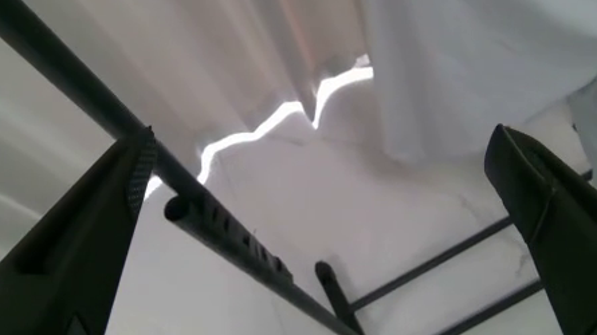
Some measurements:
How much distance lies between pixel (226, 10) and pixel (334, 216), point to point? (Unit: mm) ~578 millimetres
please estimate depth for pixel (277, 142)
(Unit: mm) ~1324 millimetres
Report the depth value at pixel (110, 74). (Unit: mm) ~995 millimetres
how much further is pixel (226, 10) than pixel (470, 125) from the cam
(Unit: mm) ~437 millimetres
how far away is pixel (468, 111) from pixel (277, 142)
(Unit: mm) ~826 millimetres
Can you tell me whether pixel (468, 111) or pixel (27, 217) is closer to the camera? Pixel (468, 111)
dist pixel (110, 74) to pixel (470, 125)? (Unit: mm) ~800 millimetres
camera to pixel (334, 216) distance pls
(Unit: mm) ~1148 millimetres
